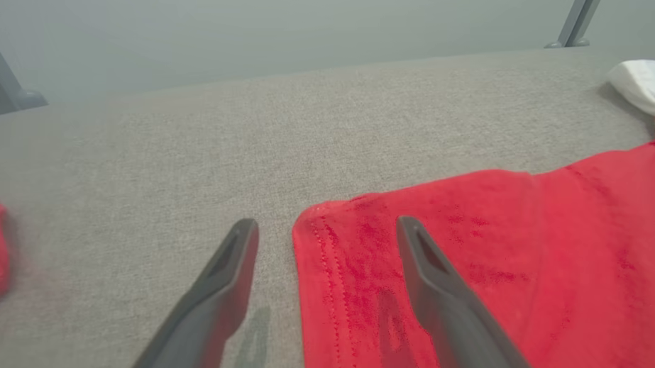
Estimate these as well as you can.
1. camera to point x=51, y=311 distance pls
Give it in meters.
Point x=51, y=311 lies at roughly 0.146 m from the camera.
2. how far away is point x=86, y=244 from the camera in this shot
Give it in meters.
Along the camera's viewing axis, point x=86, y=244 is 0.170 m out.
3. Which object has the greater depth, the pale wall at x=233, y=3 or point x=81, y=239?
Of the pale wall at x=233, y=3 and point x=81, y=239, the more distant from the viewpoint is the pale wall at x=233, y=3.
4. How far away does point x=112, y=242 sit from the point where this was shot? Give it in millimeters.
Point x=112, y=242 appears at a camera distance of 171 mm.
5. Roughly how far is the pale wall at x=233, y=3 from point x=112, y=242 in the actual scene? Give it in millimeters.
Point x=112, y=242 lies at a distance from the pale wall at x=233, y=3 of about 428 mm.
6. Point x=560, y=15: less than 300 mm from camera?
no
